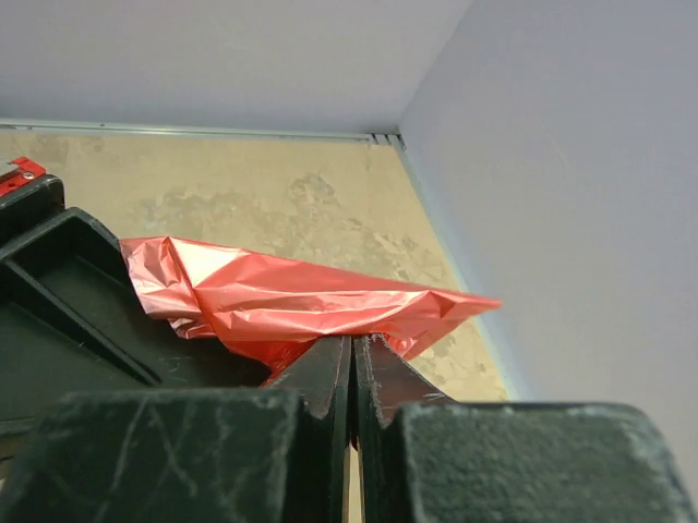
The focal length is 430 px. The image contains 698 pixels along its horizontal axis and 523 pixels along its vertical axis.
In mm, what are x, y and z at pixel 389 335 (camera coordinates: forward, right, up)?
(135, 10, -21)

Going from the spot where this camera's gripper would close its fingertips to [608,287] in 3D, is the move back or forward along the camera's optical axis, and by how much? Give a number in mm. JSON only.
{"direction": "forward", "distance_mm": 385}

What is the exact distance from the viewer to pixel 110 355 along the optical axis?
117mm

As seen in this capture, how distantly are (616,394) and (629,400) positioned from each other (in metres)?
0.02

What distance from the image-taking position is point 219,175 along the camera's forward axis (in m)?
0.64

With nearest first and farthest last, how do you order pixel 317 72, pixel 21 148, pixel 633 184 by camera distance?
pixel 633 184, pixel 21 148, pixel 317 72

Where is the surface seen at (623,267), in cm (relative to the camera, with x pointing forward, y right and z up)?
(51.7, 32.3, 0.1)

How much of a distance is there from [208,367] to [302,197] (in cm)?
56.9

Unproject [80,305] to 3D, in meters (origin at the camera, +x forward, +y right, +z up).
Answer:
(0.120, -0.079, -0.011)

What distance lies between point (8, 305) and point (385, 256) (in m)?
0.59

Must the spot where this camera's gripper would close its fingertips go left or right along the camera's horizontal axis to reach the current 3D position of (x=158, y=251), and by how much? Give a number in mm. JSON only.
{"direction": "left", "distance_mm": 58}

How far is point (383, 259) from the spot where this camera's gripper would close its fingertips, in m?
0.53

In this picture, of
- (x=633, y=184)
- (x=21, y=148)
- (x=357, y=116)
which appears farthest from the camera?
(x=357, y=116)

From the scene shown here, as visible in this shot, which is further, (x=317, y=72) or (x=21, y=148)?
(x=317, y=72)

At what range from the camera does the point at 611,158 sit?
51.7 cm

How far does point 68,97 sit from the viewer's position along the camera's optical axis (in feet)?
1.97

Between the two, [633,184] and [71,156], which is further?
[71,156]

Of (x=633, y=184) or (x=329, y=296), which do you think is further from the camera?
(x=633, y=184)

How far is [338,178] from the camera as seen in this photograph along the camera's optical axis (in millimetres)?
733

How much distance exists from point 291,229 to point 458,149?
0.32 meters

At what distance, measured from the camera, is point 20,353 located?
0.353 feet

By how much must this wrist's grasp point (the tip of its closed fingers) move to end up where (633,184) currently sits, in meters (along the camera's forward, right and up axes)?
(0.349, 0.325, 0.116)

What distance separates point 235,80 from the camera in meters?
0.67

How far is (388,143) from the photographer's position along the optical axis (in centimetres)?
84.6

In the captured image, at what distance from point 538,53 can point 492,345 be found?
1.414ft

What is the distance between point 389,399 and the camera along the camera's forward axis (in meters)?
0.07
